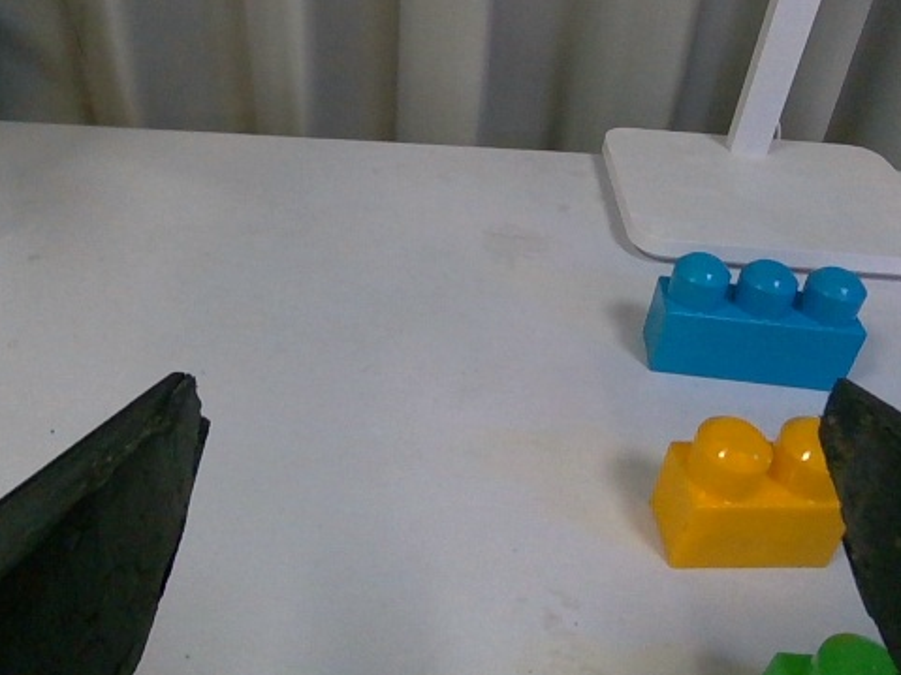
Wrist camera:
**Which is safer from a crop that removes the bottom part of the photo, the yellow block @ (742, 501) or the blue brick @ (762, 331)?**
the blue brick

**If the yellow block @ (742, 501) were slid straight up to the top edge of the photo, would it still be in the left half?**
no

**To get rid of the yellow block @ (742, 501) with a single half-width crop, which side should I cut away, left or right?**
right

